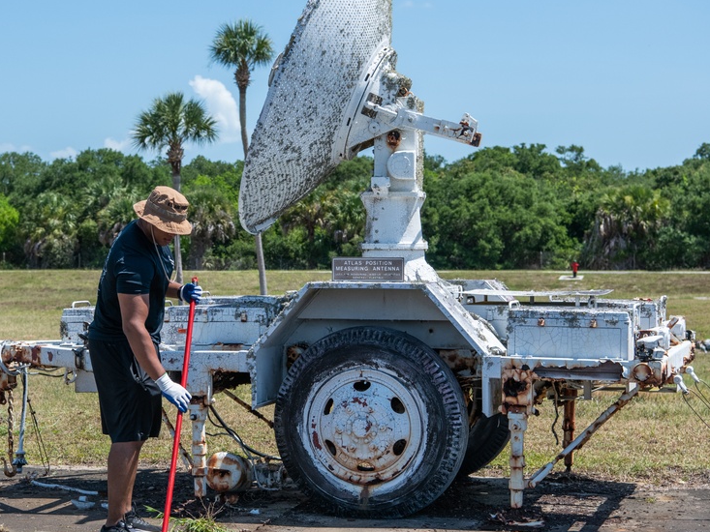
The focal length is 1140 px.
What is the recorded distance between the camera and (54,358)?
8.28 meters

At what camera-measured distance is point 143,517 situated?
747 cm

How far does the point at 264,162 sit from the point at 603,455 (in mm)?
4028

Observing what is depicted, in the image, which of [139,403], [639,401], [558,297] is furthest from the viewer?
[639,401]

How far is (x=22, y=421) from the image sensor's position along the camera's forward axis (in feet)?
28.5

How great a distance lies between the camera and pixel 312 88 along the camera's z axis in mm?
7900

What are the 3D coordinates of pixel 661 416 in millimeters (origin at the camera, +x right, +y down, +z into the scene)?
(3139, 1545, 11713)

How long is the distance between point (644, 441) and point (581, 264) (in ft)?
147

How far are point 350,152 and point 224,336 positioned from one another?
1.65 metres

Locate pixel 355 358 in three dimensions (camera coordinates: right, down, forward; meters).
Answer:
(0.01, 0.60, 7.39)

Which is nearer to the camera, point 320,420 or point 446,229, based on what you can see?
point 320,420

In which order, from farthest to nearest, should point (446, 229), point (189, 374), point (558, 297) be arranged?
point (446, 229)
point (558, 297)
point (189, 374)

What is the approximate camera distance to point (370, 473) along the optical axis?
7373 mm

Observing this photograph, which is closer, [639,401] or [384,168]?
[384,168]

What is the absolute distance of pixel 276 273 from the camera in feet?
137

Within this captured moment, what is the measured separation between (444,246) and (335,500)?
49415mm

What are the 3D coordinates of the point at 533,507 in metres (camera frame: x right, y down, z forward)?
(1.22, 1.65, 7.80)

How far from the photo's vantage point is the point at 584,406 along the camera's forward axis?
41.3 ft

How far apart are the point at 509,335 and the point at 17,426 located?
245 inches

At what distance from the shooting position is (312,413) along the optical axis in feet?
24.5

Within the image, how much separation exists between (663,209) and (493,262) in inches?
327

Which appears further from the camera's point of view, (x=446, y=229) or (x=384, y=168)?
(x=446, y=229)

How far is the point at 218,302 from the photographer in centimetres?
810
